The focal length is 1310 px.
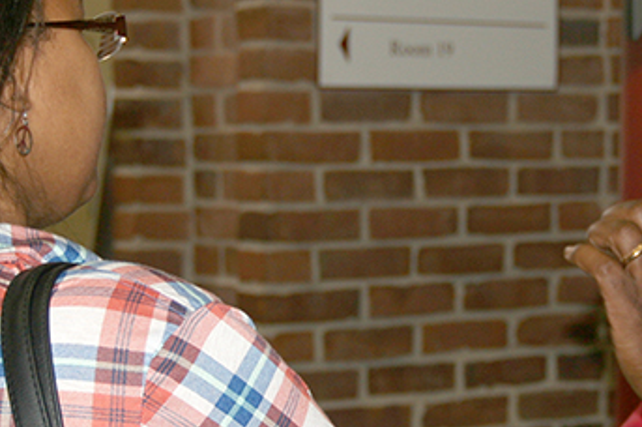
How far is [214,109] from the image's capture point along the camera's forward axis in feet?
10.2

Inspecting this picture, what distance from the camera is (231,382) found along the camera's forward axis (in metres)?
0.85

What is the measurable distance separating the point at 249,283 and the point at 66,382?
2.11m

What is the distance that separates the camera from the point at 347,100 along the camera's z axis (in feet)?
9.71

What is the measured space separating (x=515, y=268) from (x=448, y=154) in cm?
35

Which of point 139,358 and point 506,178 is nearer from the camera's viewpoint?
point 139,358

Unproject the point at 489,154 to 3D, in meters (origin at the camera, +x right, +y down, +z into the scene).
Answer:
(0.41, -0.14, 3.14)

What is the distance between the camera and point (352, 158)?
2975mm

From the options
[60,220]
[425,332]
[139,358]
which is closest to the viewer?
[139,358]

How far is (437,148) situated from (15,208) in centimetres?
215

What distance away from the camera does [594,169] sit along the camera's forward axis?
3.27 meters

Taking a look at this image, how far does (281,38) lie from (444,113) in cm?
43

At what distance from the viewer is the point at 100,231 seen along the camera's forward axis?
3288 millimetres

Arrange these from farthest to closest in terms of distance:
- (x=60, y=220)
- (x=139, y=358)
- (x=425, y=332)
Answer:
(x=425, y=332) > (x=60, y=220) > (x=139, y=358)

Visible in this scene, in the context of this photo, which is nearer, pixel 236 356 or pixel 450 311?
pixel 236 356

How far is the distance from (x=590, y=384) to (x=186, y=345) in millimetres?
2579

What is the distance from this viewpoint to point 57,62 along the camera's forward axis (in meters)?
0.99

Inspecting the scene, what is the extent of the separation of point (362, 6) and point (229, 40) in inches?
13.1

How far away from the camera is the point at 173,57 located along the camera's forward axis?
3.19 m

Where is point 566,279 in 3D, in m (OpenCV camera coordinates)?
(0.62, 0.17, 3.24)

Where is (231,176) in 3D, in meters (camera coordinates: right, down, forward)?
(-0.20, -0.08, 3.03)

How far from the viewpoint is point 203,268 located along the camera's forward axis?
3.14 meters
